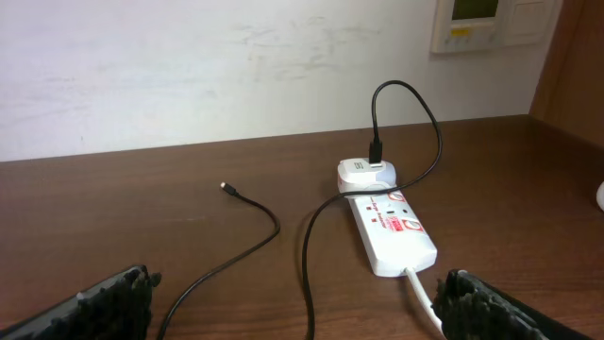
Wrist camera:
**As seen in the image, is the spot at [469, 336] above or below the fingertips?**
below

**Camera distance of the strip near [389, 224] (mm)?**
331

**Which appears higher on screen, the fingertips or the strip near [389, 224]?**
the strip near [389, 224]

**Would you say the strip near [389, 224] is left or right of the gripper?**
right

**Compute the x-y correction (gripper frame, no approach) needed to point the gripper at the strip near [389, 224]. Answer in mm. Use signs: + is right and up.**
(96, -120)

